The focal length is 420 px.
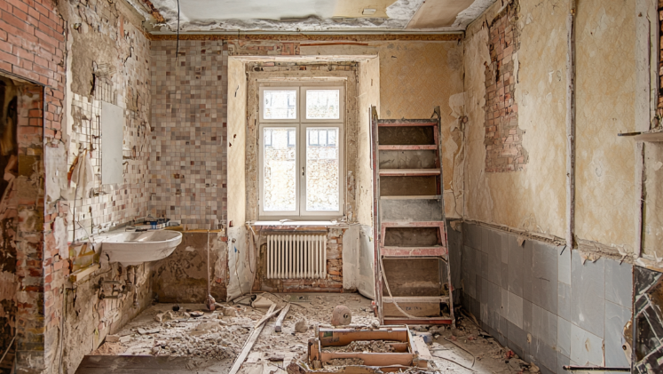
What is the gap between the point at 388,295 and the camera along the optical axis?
13.8ft

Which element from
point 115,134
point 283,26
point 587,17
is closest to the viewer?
point 587,17

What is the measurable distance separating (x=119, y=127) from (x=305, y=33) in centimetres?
223

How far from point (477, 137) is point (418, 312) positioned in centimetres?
181

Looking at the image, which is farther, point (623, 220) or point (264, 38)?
point (264, 38)

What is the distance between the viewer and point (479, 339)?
148 inches

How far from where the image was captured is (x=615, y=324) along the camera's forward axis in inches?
94.8

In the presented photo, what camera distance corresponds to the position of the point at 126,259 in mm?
3174

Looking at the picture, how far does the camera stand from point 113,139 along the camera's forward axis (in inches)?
140

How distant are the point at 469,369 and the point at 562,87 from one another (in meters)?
2.10

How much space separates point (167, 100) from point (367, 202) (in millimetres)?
2528

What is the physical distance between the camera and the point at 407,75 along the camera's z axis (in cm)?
465

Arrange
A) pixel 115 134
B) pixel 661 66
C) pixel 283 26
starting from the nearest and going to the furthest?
pixel 661 66 < pixel 115 134 < pixel 283 26

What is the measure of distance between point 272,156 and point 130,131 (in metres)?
1.88

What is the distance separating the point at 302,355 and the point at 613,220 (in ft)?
7.48

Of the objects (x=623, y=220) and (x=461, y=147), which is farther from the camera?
(x=461, y=147)

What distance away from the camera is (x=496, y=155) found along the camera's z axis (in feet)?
12.9

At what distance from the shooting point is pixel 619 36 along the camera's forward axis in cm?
243

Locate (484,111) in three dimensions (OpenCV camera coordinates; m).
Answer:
(1.44, -0.71, 4.18)

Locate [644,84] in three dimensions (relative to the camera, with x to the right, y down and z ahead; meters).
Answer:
(1.53, -0.50, 2.23)

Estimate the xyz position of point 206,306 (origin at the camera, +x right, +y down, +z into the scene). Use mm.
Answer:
(-1378, 1306, 4468)

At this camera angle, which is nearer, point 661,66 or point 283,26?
point 661,66

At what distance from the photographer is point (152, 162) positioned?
4509 mm
